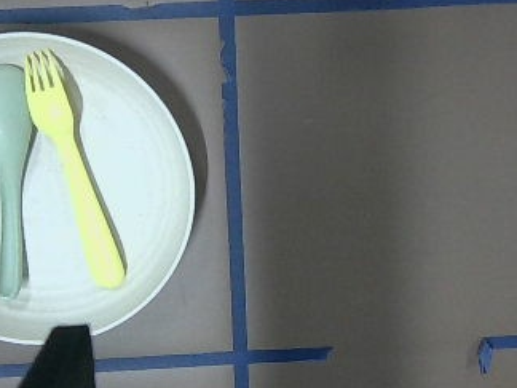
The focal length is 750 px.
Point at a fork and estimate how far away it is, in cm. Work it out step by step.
Location: (48, 102)
Edge pixels: (33, 53), (108, 286)
Span in the image = √((108 − 33)² + (286 − 53)²) = 245 px
Actual span ≈ 15.6 cm
Distance = focal length × actual span / span in the image = 750 × 15.6 / 245 = 47.8 cm
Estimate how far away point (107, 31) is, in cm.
46.9
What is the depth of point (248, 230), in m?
0.50
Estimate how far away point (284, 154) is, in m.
0.49
